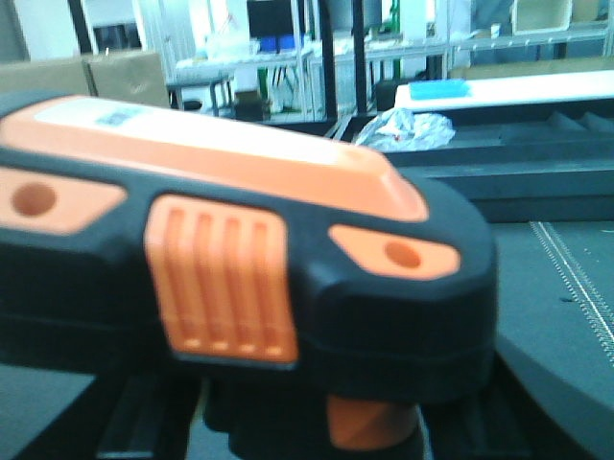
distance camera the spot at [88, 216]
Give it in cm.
It's 6.6 cm away.
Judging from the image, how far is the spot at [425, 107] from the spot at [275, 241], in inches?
About 76.1 in.
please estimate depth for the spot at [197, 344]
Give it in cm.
I'd estimate 7.1 cm.
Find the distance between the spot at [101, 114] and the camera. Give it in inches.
The spot at [101, 114] sits about 3.4 in away.
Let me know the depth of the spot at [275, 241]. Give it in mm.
Around 68 mm.
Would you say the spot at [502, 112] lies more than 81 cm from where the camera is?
Yes
